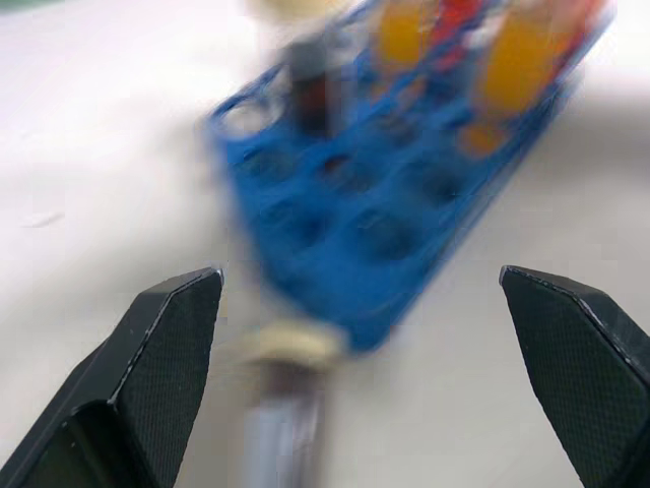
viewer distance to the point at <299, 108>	173 mm
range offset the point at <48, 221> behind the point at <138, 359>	166 mm
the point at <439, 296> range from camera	195 mm
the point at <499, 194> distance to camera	230 mm
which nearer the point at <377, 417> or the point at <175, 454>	The point at <175, 454>
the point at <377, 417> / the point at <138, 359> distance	119 mm
